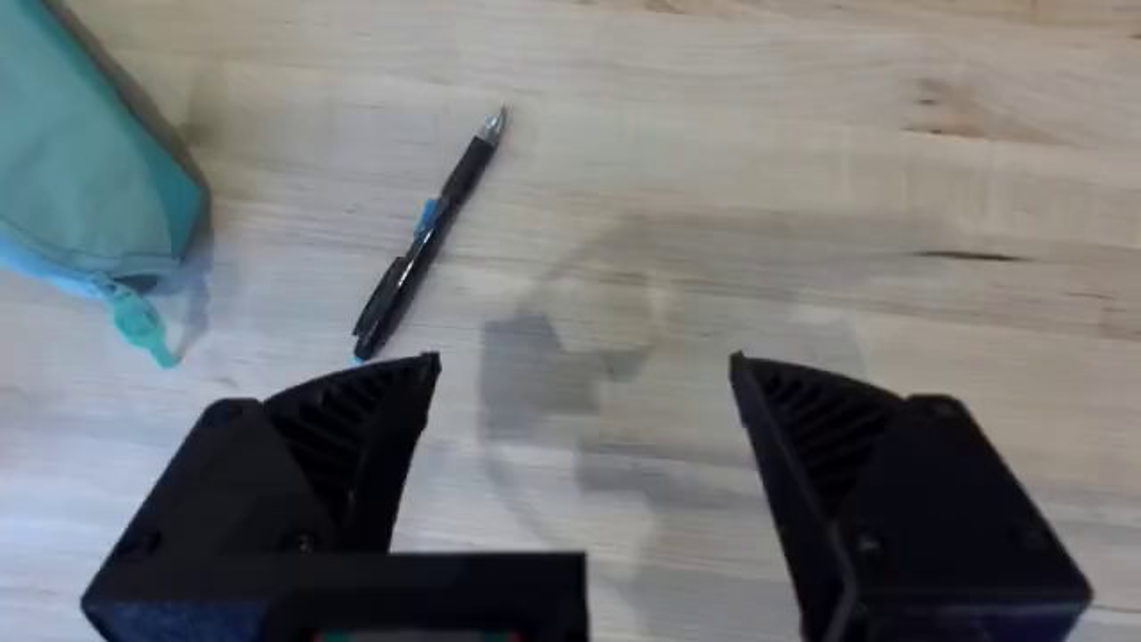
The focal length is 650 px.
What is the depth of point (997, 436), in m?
0.332
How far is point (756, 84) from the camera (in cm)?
32.5
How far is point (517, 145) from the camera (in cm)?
33.2
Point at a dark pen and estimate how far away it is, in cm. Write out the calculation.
Location: (394, 293)
Edge pixels: (357, 358), (495, 115)
Apparent size = √((495 - 357)² + (358 - 115)²) = 279 px
True size ≈ 14.3 cm
Depth = focal length · true size / apparent size = 650 · 14.3 / 279 = 33.3 cm
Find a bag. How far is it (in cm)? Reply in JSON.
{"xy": [100, 197], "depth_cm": 28.4}
